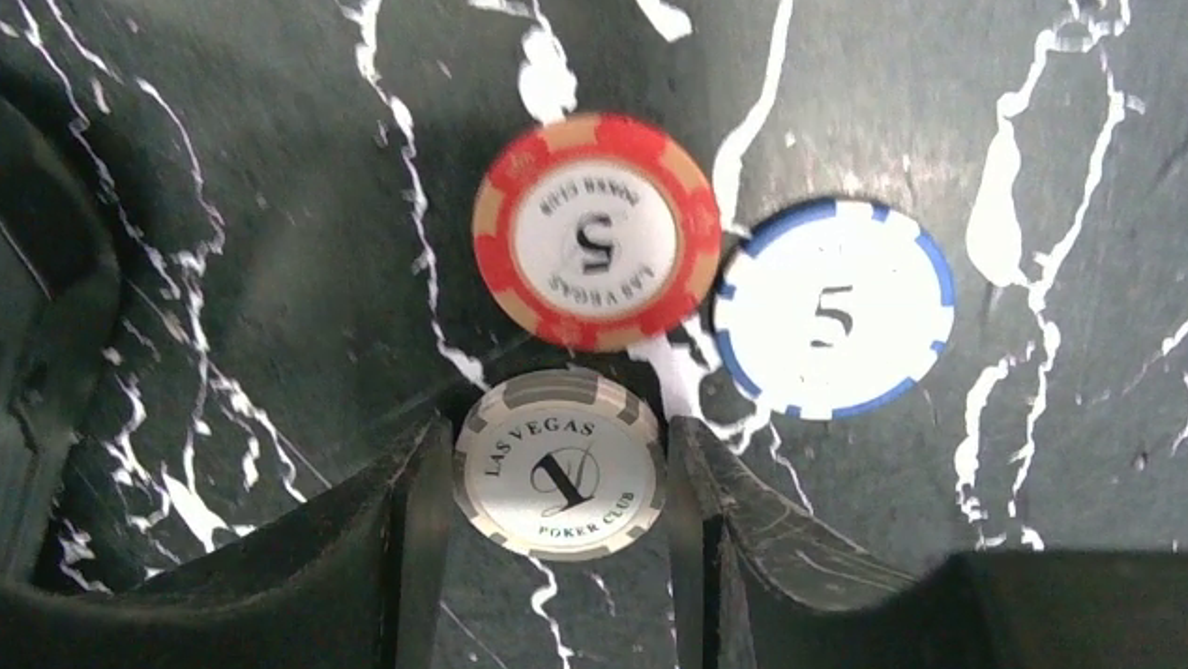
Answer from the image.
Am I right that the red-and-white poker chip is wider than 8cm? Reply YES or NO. NO
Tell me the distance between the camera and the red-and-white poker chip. 13.0cm
